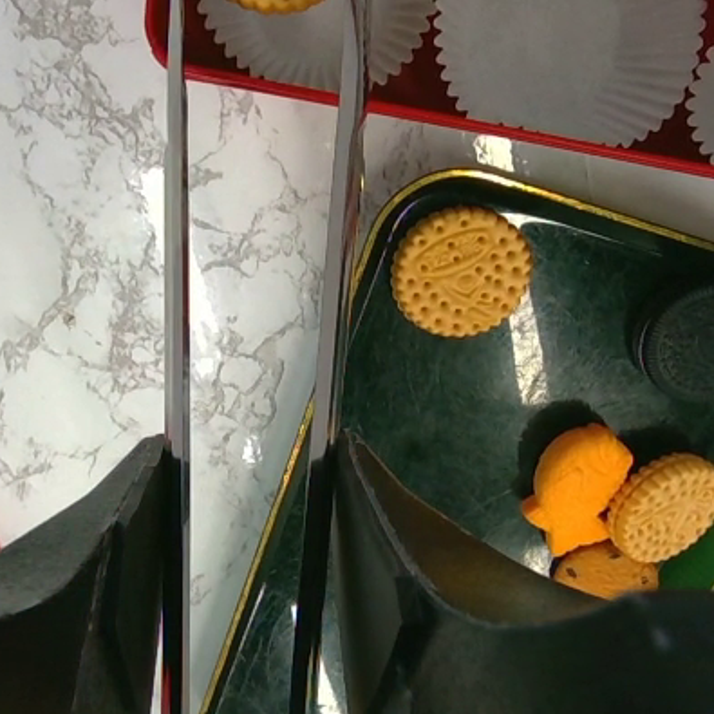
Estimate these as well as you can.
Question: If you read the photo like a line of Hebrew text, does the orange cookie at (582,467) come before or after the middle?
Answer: before

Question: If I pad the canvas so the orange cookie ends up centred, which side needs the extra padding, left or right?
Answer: right

